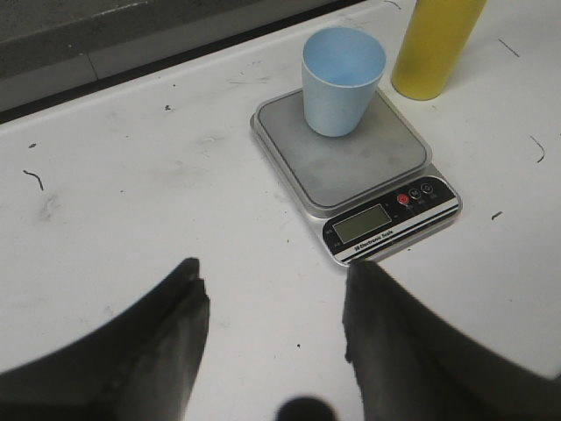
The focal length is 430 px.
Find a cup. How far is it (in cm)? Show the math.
Position in the image: (344, 59)
Edges: (343, 27), (343, 134)
Apparent span = 134 - 27 = 107 px
Real span ≈ 9.8 cm
Distance = focal length · real span / apparent span = 430 · 9.8 / 107 = 39.4 cm
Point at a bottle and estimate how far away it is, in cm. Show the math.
Position in the image: (441, 24)
Edges: (408, 29), (459, 55)
Apparent span = √((459 - 408)² + (55 - 29)²) = 57 px
Real span ≈ 6.2 cm
Distance = focal length · real span / apparent span = 430 · 6.2 / 57 = 46.8 cm
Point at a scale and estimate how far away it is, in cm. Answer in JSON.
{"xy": [371, 195], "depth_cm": 41.1}
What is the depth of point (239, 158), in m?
0.463
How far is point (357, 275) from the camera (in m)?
0.113
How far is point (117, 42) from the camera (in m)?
0.466
